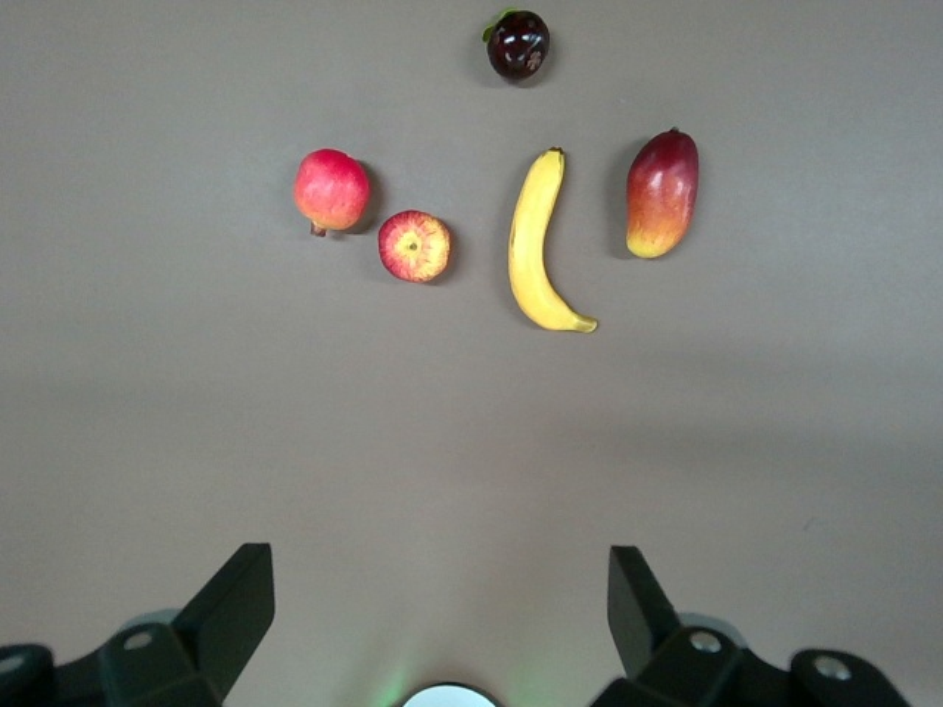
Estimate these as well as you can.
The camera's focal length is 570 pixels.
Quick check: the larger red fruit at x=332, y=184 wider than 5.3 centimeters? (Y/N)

Y.

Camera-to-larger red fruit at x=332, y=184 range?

Around 55.9 centimeters.

